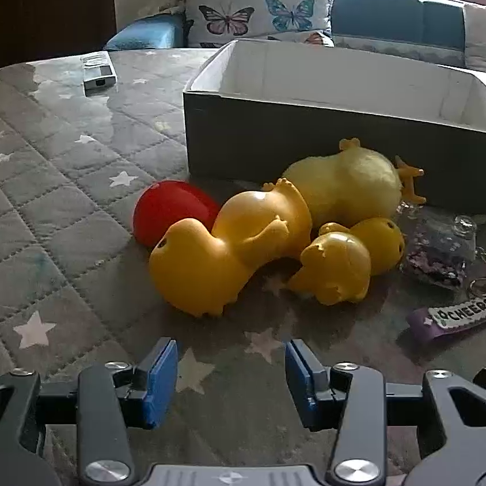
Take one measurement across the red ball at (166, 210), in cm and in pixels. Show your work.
Real span ≈ 5.4 cm
Edge pixels: (132, 223), (210, 196)
Apparent span = √((210 − 132)² + (223 − 196)²) = 83 px
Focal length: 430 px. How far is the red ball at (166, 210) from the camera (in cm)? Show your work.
Distance from the camera = focal length × real span ÷ apparent span = 430 × 5.4 ÷ 83 = 28.0 cm
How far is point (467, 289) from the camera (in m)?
0.244
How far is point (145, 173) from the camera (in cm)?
34.6
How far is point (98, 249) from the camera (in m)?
0.271
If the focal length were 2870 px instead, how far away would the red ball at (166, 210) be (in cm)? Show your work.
Distance from the camera = focal length × real span ÷ apparent span = 2870 × 5.4 ÷ 83 = 186.7 cm
